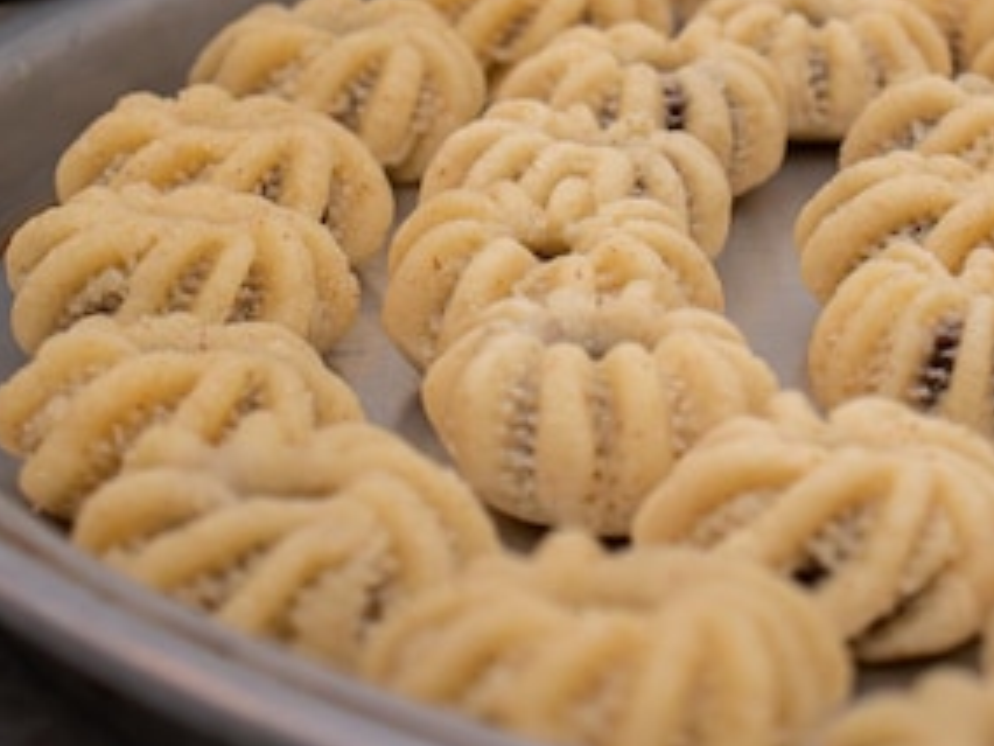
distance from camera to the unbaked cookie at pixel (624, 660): 40.5 centimeters
